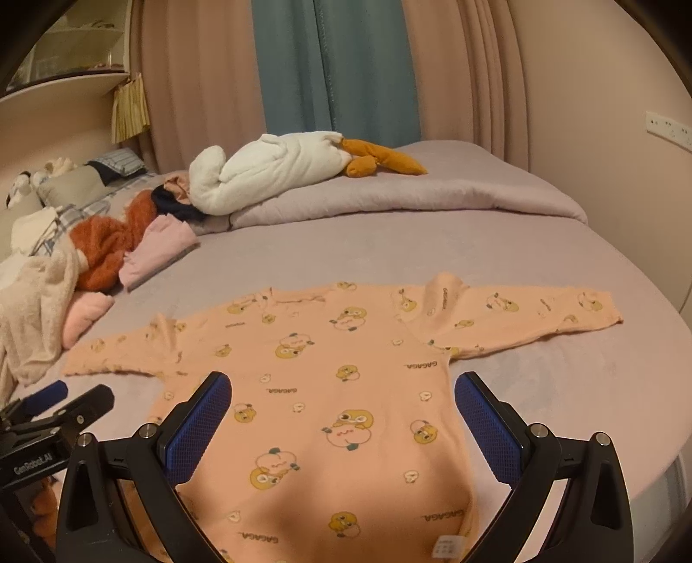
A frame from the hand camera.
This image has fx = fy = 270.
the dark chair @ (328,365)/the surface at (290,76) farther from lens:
Not in view.
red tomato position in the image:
Can't see any red tomato.
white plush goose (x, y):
(277,165)
